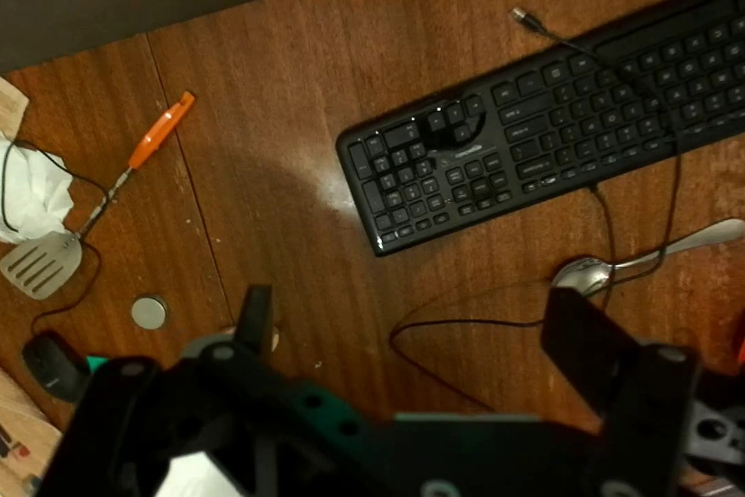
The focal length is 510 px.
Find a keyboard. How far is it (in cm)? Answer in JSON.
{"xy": [532, 132], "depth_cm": 49.2}
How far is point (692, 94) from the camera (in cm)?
46.9
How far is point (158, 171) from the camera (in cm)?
56.0
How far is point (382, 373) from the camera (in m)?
0.614
